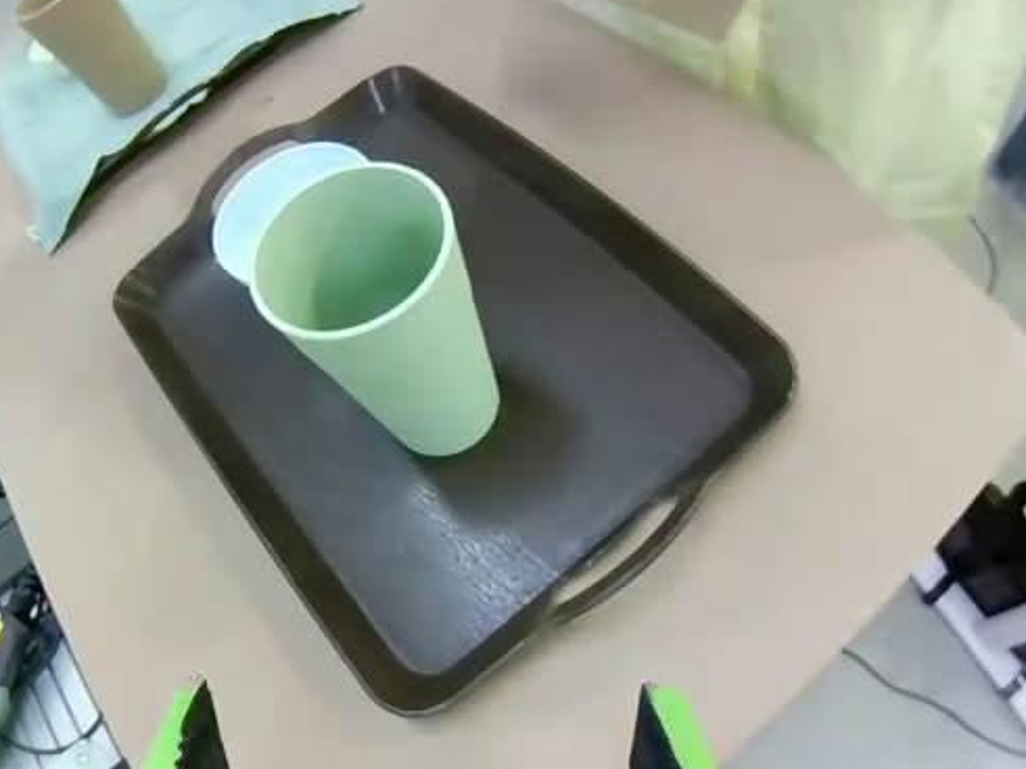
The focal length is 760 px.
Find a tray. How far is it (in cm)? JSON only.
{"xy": [642, 377], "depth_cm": 41.0}
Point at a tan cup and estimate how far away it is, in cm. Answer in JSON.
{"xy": [70, 9], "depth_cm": 49.1}
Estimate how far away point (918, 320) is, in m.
0.371
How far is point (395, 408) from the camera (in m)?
0.353
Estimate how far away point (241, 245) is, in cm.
45.5
